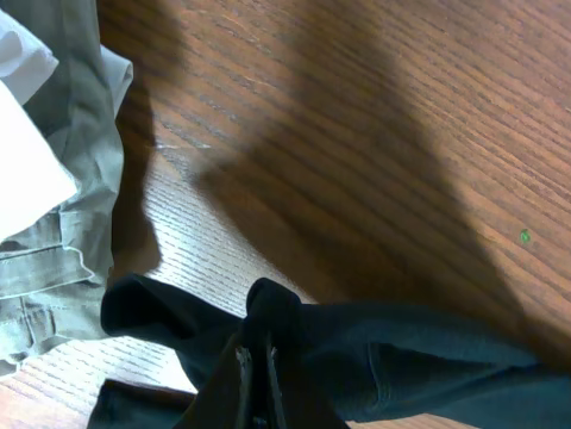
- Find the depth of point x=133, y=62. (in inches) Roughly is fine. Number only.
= 8
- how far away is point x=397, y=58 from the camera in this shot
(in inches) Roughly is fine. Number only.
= 9
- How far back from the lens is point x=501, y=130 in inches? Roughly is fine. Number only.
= 9
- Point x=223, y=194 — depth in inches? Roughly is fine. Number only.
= 9
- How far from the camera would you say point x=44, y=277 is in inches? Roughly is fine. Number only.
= 7
